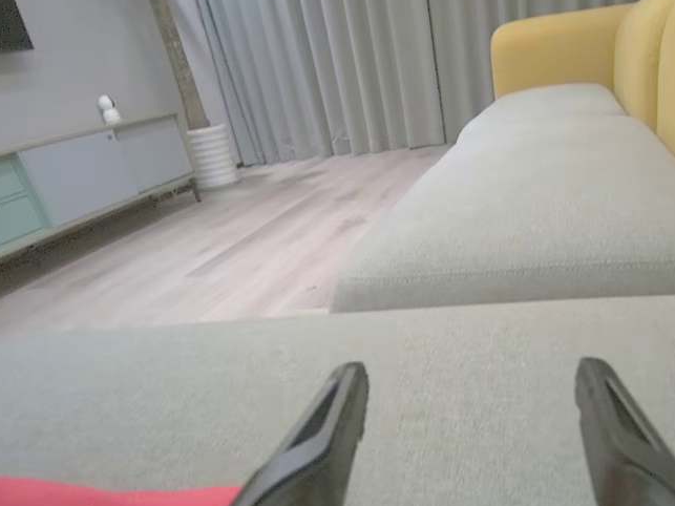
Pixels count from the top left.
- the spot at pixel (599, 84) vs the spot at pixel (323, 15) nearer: The spot at pixel (599, 84)
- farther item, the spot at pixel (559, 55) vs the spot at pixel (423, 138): The spot at pixel (423, 138)
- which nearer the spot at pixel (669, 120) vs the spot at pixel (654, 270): The spot at pixel (654, 270)
